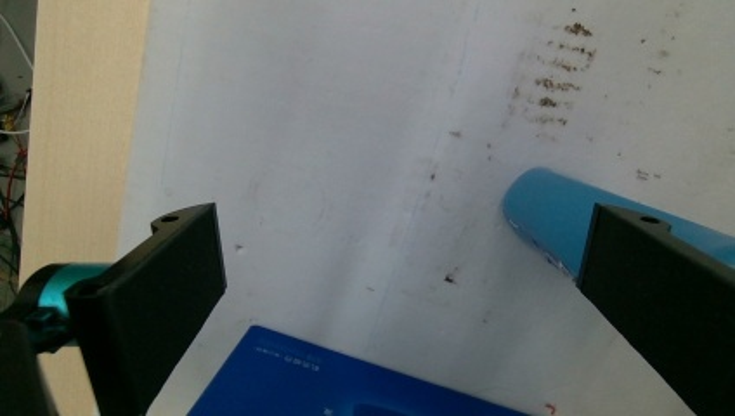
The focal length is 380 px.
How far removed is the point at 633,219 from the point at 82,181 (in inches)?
13.43

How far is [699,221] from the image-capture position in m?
0.25

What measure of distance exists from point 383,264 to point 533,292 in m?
0.11

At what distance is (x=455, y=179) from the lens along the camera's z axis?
0.840 feet

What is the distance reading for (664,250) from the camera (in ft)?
0.24

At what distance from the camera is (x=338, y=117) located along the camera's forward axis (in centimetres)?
25.2

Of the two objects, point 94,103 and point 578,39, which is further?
point 94,103

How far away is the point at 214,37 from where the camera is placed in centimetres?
24.5

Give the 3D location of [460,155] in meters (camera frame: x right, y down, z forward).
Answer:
(0.062, -0.035, 0.252)

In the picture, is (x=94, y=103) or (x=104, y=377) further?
(x=94, y=103)

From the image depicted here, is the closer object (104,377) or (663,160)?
(104,377)

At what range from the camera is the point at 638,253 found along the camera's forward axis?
8.1 centimetres

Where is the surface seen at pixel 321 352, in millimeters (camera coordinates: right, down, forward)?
(-35, 110, 286)

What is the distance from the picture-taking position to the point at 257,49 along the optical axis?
0.24 metres

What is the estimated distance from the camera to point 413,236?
26.8 cm

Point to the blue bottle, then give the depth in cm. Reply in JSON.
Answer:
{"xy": [548, 219], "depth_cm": 19.2}

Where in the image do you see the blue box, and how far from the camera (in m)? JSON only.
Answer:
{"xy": [347, 387], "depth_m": 0.258}

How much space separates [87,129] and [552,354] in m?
0.38

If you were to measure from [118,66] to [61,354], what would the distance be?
9.66 inches
